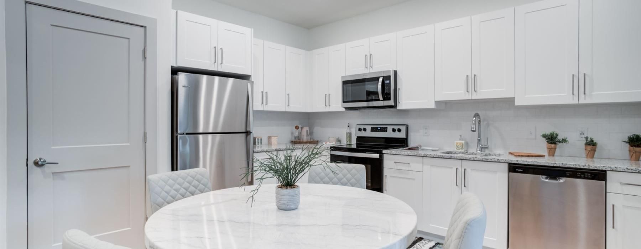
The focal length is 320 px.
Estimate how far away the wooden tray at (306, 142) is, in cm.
444.1
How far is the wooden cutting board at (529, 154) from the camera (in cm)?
282.8
